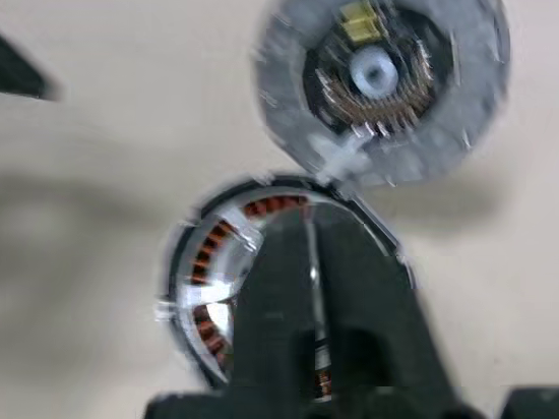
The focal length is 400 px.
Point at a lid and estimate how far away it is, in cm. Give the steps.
Pixel: (382, 55)
Edge pixels: (257, 85), (509, 43)
Span in pixels = √((509 − 257)² + (85 − 43)²) = 255 px
True span ≈ 7.9 cm
Distance from the camera = focal length × true span / span in pixels = 400 × 7.9 / 255 = 12.4 cm
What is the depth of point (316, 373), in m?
0.063
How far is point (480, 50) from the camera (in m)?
0.120
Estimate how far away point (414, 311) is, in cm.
6.5
